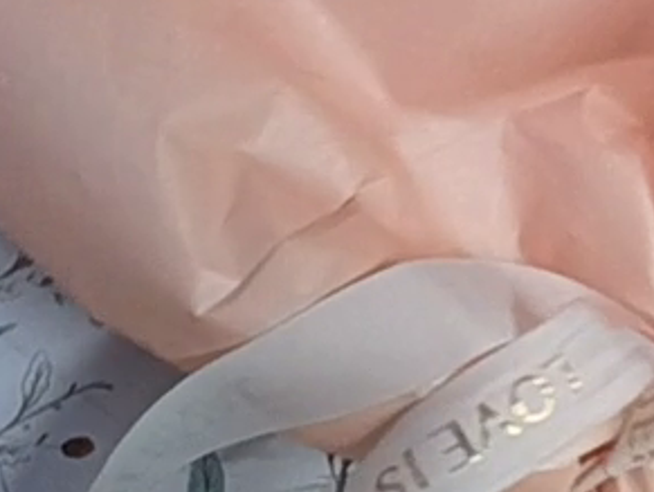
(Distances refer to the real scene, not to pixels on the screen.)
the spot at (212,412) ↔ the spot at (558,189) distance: 11 cm.
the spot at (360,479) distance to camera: 16 cm.
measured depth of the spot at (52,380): 19 cm.
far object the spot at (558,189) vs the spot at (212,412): The spot at (558,189).
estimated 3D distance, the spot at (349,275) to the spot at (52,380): 9 cm.
